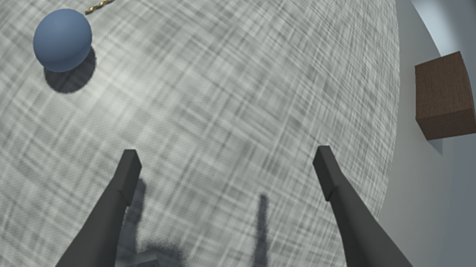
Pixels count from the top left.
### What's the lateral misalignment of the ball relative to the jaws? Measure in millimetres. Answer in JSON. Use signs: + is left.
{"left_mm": 87}

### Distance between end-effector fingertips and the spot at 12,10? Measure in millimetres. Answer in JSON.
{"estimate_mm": 202}

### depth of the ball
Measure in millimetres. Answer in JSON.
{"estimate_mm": 90}

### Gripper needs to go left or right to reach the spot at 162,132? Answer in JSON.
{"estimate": "left"}

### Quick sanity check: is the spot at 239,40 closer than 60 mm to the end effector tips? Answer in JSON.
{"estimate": false}

